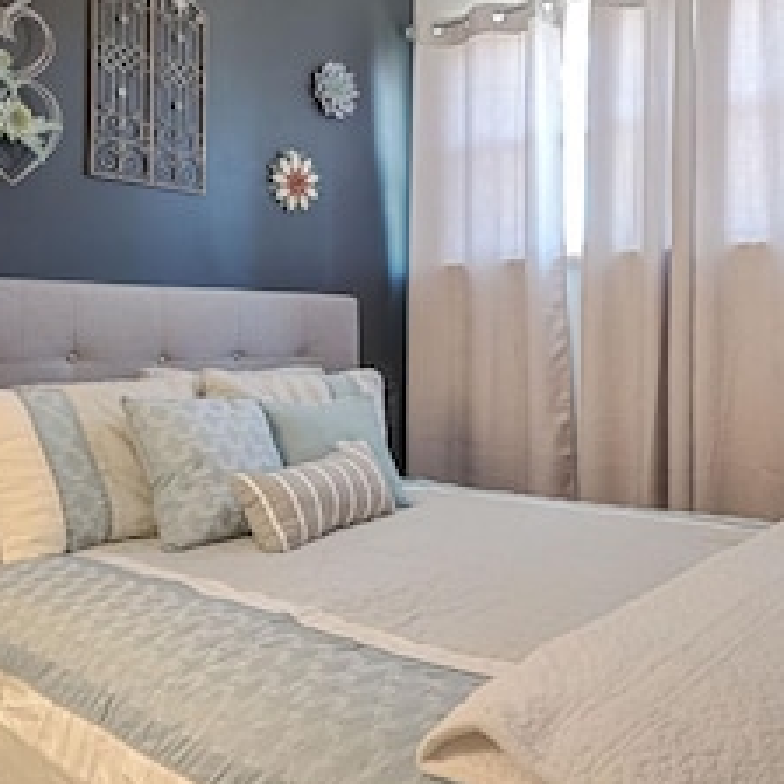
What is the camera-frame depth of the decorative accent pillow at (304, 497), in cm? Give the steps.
Edge pixels: (243, 517), (384, 470)
Real span across the line of sight ≈ 35.5 cm
Span in the image = √((384 − 243)² + (517 − 470)²) = 149 px
Focal length ≈ 900 px
Depth = focal length × real span / span in the image = 900 × 35.5 / 149 = 214.4 cm
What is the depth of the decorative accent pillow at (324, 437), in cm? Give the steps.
Edge pixels: (262, 403), (406, 501)
Real span across the line of sight ≈ 46.3 cm
Span in the image = √((406 − 262)² + (501 − 403)²) = 174 px
Depth = focal length × real span / span in the image = 900 × 46.3 / 174 = 239.5 cm
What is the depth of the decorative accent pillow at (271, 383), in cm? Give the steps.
Edge pixels: (197, 382), (327, 382)
Real span across the line of sight ≈ 37.6 cm
Span in the image = 327 − 197 = 130 px
Depth = focal length × real span / span in the image = 900 × 37.6 / 130 = 260.3 cm
